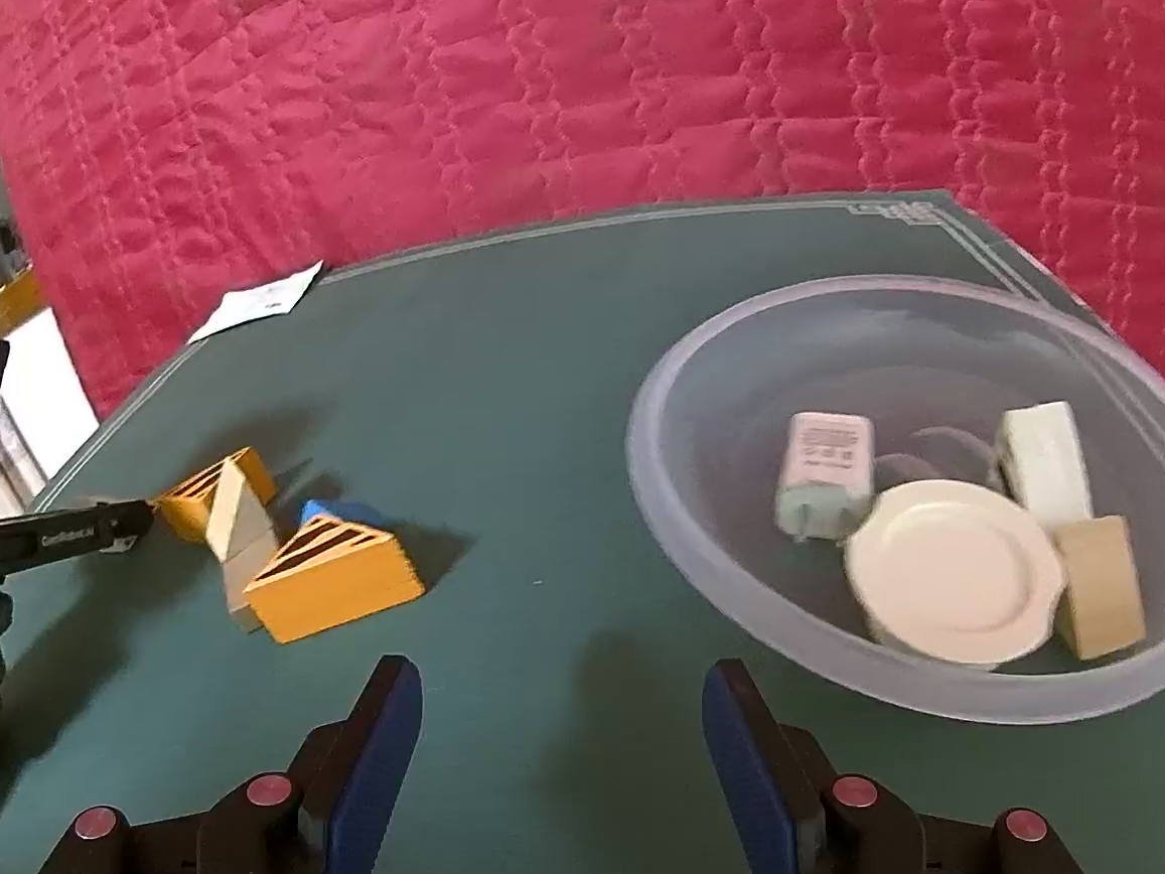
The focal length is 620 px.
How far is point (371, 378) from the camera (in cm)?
36.6
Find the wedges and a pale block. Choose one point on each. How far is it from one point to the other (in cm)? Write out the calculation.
Wedges: at (335, 576), depth ≈ 19.9 cm
Pale block: at (1050, 460), depth ≈ 14.7 cm
Gap in the image plane ≈ 23.0 cm
Depth gap = 19.9 − 14.7 = 5.2 cm
Distance = √(gap in the image plane² + depth gap²) = √(23.0² + 5.2²) = 23.6 cm
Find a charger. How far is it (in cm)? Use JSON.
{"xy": [824, 465], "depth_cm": 18.5}
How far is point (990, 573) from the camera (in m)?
0.140
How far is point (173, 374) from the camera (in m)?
0.504
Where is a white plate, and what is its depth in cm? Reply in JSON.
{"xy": [955, 571], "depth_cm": 14.4}
